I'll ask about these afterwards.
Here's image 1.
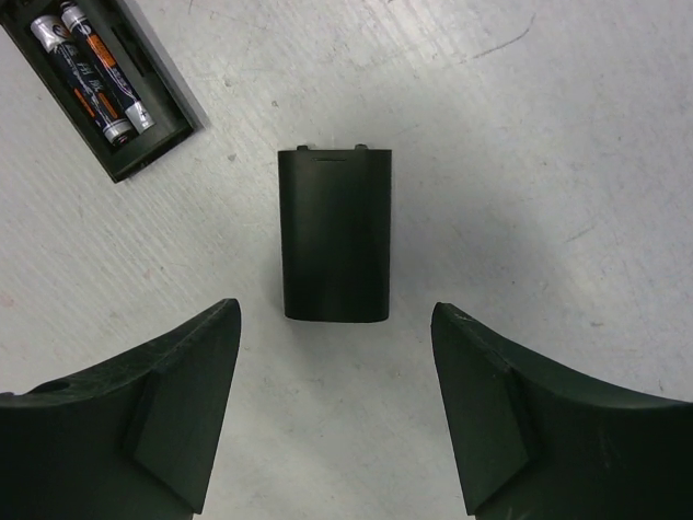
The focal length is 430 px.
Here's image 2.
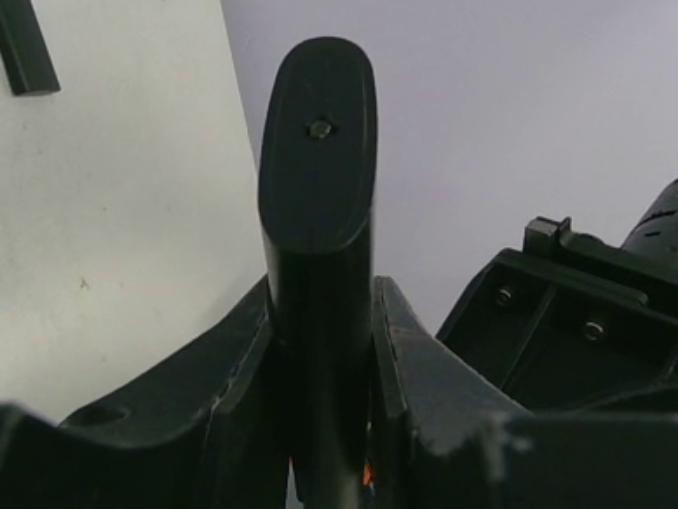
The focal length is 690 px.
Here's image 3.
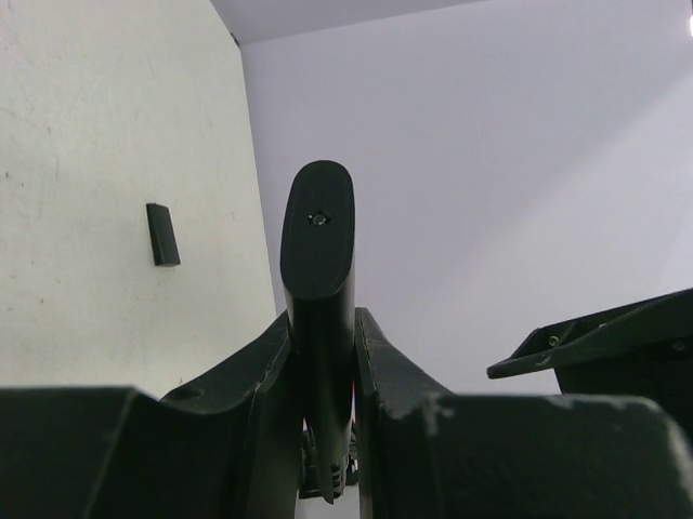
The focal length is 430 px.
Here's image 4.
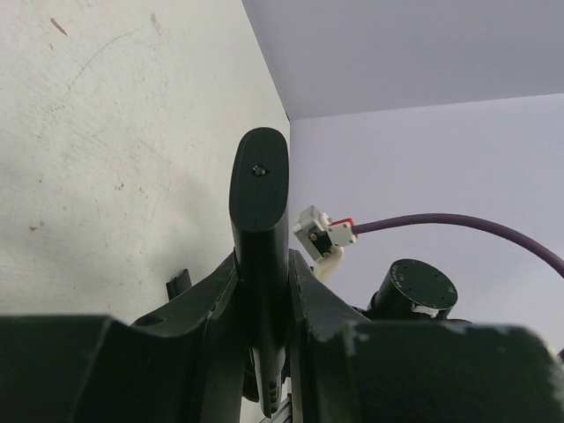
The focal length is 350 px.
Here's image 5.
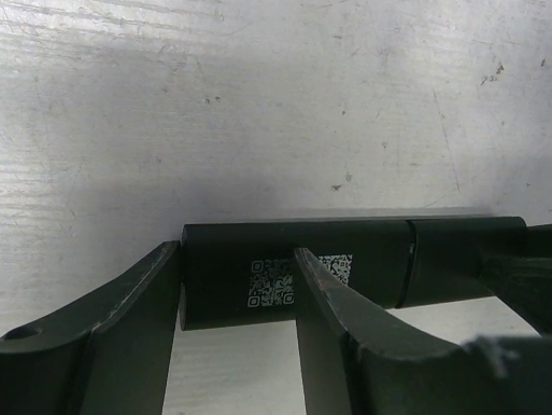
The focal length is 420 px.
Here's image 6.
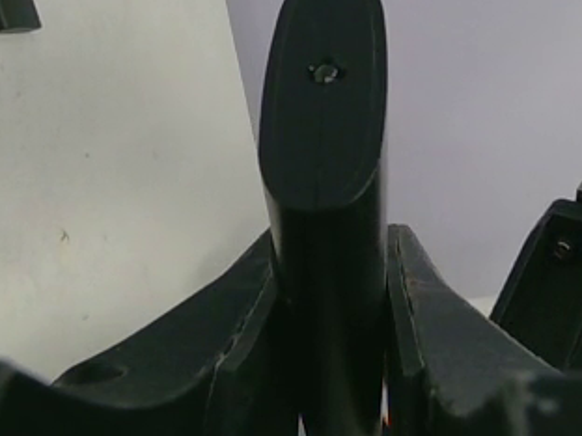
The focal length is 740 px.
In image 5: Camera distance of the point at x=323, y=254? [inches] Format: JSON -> {"answer_in": 6.2}
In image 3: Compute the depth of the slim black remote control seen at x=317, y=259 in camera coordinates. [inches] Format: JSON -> {"answer_in": 3.1}
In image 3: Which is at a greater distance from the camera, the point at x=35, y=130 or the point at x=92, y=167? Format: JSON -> {"answer": "point at x=92, y=167"}
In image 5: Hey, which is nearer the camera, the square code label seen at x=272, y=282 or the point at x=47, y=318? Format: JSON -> {"answer": "point at x=47, y=318"}
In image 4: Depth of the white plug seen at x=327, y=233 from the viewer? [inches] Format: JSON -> {"answer_in": 11.4}
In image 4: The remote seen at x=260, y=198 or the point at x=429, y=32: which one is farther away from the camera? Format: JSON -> {"answer": "point at x=429, y=32"}
